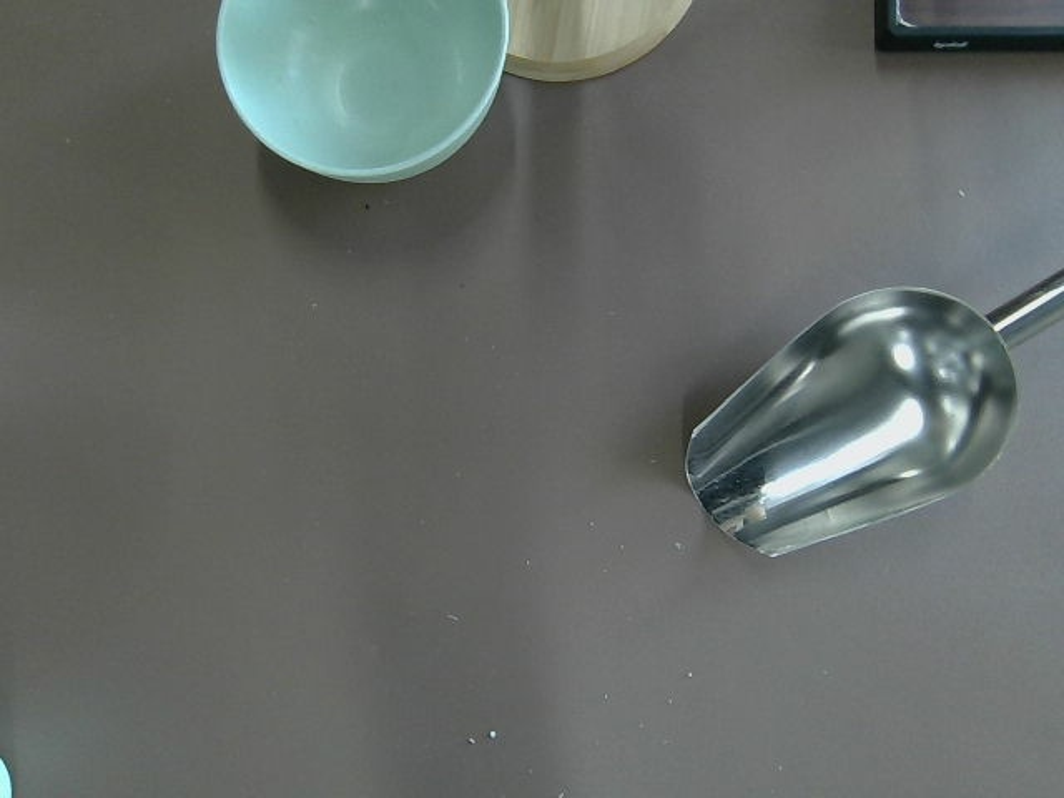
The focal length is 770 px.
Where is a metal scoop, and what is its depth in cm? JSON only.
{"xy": [885, 408], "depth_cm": 35.0}
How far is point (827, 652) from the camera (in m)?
0.37
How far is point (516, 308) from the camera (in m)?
0.39
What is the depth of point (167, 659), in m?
0.39
